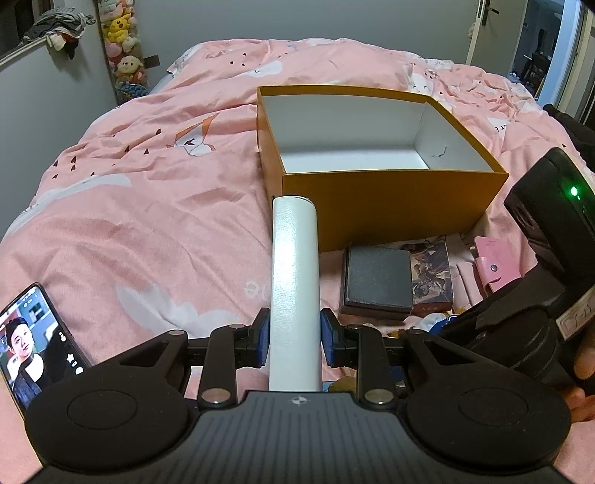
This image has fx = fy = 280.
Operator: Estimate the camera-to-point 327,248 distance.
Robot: That's 31.5 centimetres.
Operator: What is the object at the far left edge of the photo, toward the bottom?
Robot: It is a smartphone with its screen lit up.
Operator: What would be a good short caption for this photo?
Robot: A black gripper grasps a pale, shiny object above a bed scattered with everyday items.
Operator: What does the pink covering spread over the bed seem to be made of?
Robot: Soft fabric
